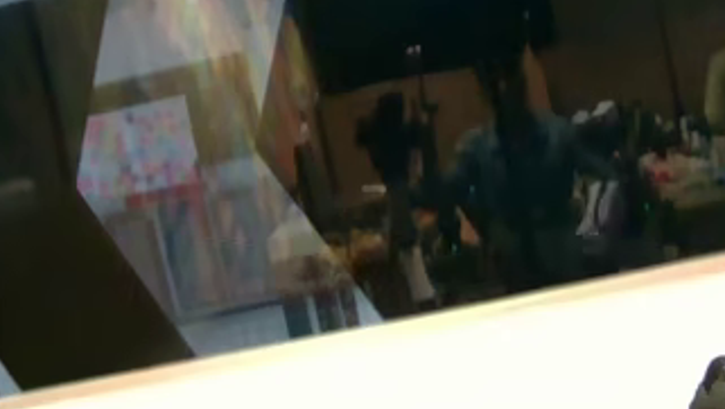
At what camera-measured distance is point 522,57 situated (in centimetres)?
74.0

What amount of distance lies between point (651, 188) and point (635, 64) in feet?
0.416

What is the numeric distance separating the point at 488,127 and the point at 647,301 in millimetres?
239

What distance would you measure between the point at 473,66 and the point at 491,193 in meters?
0.131

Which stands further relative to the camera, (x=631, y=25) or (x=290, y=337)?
(x=290, y=337)

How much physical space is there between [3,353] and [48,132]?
0.854 feet

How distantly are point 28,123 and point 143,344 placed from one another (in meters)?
0.274

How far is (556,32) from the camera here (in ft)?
2.406

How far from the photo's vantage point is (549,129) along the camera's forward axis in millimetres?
750

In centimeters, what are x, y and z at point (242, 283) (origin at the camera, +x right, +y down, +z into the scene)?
(-12.9, 8.4, 80.0)

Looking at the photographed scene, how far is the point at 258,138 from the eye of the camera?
2.530 feet

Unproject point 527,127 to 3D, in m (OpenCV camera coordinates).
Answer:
(0.168, -0.079, 0.751)

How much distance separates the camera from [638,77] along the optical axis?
0.736m

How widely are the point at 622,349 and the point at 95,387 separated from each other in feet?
1.841

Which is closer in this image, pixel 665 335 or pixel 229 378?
pixel 665 335

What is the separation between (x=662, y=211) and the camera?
2.484ft

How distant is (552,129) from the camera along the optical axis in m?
0.750

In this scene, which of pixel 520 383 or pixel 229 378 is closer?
pixel 520 383

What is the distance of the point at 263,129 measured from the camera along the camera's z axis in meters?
0.769

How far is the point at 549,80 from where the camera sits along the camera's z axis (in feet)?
2.434

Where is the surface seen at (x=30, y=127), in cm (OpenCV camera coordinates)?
(-36.3, -8.4, 78.3)
